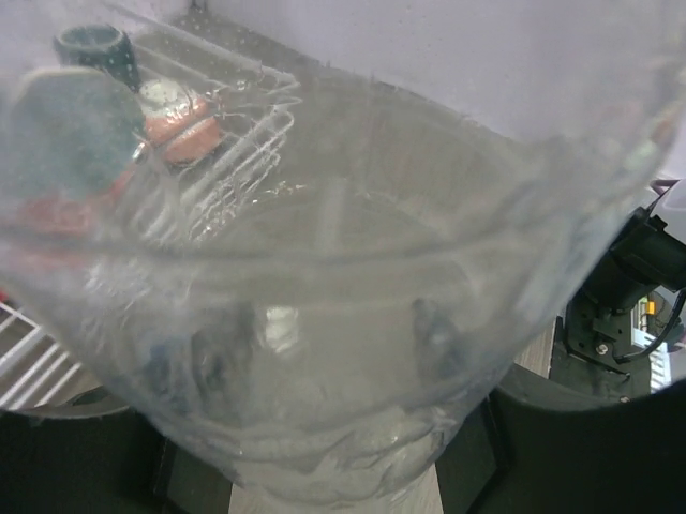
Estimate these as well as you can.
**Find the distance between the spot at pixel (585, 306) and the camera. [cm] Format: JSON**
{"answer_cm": 47.6}

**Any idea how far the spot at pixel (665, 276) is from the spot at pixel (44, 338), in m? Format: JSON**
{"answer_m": 0.573}

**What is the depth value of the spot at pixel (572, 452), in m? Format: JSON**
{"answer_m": 0.031}

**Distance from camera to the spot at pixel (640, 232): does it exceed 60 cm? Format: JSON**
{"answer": false}

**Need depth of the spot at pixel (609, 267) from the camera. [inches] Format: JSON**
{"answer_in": 17.7}

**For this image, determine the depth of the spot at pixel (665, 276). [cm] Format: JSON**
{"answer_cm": 40.9}

